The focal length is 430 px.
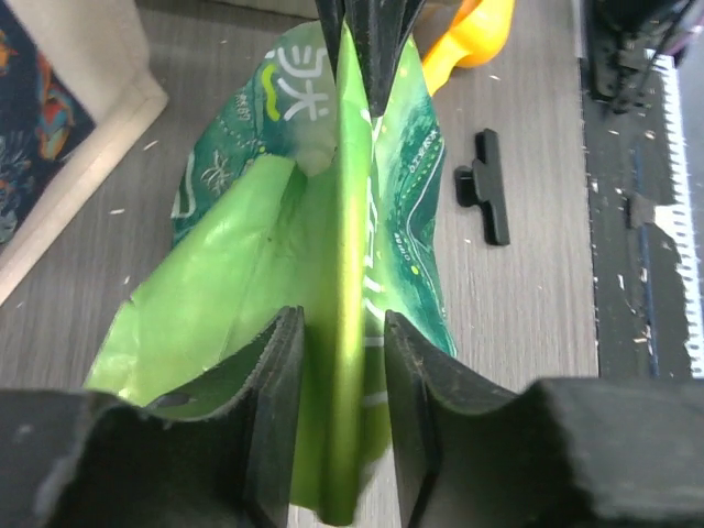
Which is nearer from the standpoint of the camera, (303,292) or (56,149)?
(303,292)

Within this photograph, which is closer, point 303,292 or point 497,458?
point 497,458

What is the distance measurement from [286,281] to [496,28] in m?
0.29

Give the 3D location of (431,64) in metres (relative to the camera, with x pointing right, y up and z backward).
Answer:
(0.061, 0.157, -0.333)

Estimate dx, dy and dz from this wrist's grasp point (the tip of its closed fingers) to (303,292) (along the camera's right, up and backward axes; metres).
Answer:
(-0.015, 0.009, -0.011)

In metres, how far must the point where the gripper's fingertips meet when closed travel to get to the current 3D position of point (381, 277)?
0.02

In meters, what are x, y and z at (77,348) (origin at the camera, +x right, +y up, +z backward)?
(-0.171, -0.051, -0.265)

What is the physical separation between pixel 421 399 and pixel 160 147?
28.3 centimetres

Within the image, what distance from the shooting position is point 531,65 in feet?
1.33

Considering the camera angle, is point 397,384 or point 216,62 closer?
point 397,384

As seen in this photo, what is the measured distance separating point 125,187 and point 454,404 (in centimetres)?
28.7

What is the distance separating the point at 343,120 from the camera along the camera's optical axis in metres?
0.13

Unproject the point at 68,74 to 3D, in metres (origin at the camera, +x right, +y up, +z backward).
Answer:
(-0.141, 0.095, -0.211)

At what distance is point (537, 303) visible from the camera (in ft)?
1.20

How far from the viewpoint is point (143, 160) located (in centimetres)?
29.3

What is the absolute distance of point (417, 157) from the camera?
0.21 m

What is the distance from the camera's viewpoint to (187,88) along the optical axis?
309mm

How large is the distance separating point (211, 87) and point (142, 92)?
0.159ft

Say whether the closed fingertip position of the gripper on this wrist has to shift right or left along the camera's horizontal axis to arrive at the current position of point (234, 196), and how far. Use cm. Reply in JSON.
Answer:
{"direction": "left", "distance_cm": 4.3}

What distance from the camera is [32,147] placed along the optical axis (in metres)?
0.20

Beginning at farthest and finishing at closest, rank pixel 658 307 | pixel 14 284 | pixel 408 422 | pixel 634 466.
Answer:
pixel 658 307
pixel 14 284
pixel 408 422
pixel 634 466

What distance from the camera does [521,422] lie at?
1.60 inches

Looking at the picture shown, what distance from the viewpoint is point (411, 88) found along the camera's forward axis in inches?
7.83

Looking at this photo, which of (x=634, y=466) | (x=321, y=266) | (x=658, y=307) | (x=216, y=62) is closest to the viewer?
(x=634, y=466)

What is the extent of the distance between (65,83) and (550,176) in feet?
1.21

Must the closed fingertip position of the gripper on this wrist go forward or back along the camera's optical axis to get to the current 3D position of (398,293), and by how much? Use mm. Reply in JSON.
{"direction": "forward", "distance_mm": 25}

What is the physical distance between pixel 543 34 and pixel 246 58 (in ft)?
0.95
